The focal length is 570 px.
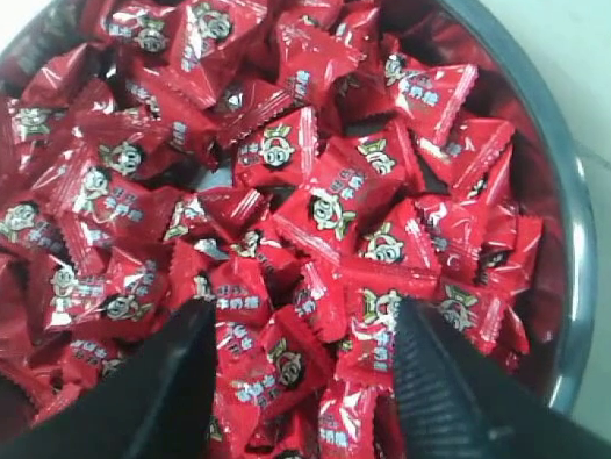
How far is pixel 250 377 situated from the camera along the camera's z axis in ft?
0.64

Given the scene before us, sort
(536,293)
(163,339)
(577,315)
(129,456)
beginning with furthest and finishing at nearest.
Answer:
(536,293)
(577,315)
(163,339)
(129,456)

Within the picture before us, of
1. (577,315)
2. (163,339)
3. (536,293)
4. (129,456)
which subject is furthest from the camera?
(536,293)

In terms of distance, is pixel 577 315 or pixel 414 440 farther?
pixel 577 315

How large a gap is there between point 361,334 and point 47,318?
118 mm

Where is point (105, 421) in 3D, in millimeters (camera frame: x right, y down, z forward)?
(-25, 24, 74)

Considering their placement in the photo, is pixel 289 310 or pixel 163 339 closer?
pixel 163 339

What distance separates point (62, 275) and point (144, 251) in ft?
0.12

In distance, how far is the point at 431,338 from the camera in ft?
0.32

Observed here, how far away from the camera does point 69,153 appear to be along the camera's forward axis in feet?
0.70

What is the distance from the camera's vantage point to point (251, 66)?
0.688 feet

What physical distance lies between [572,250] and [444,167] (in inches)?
1.88

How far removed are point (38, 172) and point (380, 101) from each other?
0.13 m

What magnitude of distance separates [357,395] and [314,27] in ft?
0.41

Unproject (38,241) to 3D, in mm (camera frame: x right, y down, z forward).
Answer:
(-99, 4, 216)

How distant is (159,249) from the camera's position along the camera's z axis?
207mm

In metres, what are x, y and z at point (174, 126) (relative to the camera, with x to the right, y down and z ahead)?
(-0.046, -0.036, 0.198)

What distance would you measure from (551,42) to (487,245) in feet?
0.26

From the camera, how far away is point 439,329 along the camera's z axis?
0.10 meters

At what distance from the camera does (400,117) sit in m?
0.20

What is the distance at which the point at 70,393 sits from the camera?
0.702 ft

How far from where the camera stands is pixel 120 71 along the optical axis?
0.739ft

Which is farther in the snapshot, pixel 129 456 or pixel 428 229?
pixel 428 229
